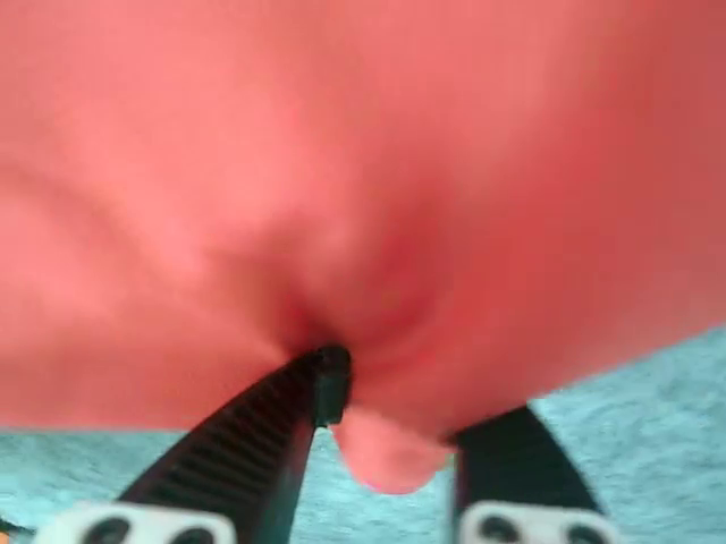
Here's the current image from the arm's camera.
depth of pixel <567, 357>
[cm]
The depth is 11.1 cm.

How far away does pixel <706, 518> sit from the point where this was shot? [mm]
Looks like 181 mm.

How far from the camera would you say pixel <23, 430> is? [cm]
That's 14.7 cm.

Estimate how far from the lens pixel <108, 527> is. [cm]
It's roughly 7.2 cm from the lens.

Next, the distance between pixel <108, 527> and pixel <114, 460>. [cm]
Around 10.0 cm.

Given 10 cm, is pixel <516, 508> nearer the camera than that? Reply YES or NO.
YES

